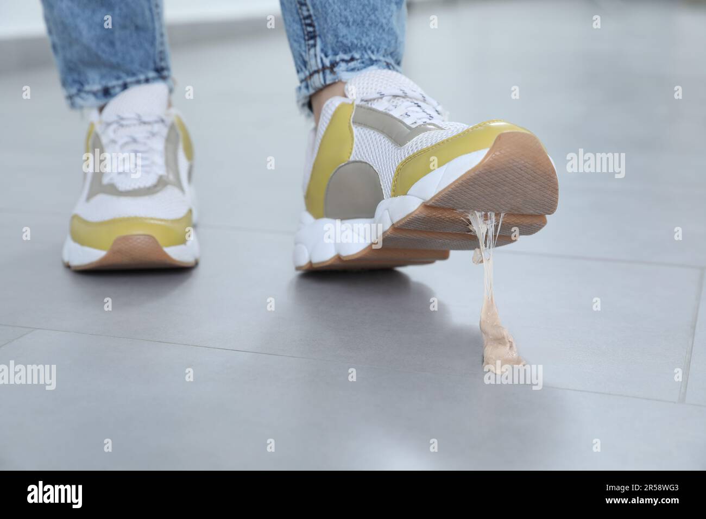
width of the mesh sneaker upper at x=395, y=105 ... 0.11 m
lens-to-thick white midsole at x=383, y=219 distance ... 0.97 m
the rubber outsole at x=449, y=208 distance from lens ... 0.92 m
